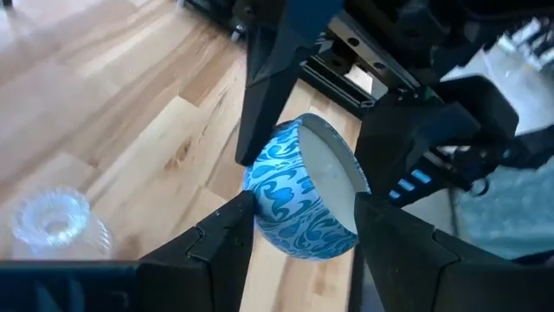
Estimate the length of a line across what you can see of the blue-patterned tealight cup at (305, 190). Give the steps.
Real size ≈ 5.6 cm
Endpoints: (275, 129), (338, 255)
Apparent size = √((338 − 275)² + (255 − 129)²) = 141 px
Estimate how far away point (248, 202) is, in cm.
9.3
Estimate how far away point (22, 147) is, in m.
0.262
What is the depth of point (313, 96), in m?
0.535
